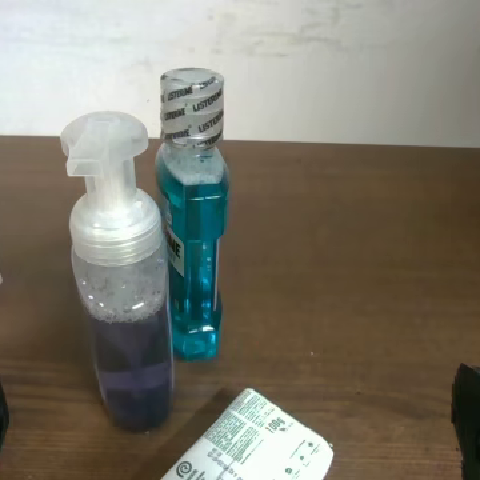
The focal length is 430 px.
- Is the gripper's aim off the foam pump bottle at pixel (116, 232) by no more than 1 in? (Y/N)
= N.
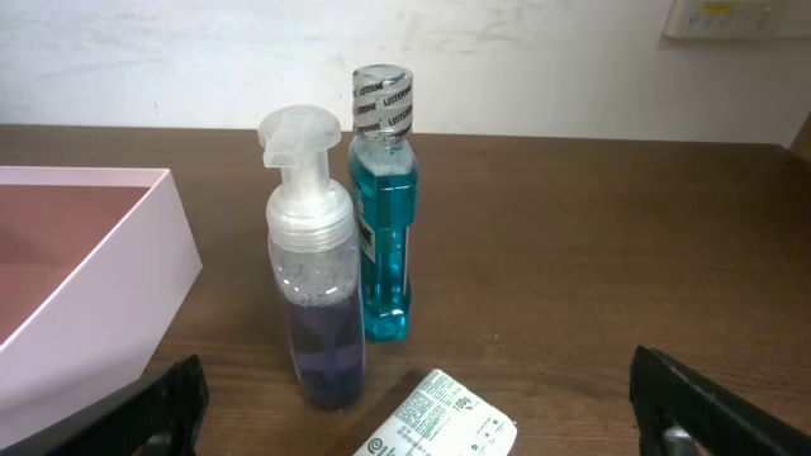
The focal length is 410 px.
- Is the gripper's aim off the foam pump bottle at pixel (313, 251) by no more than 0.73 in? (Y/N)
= N.
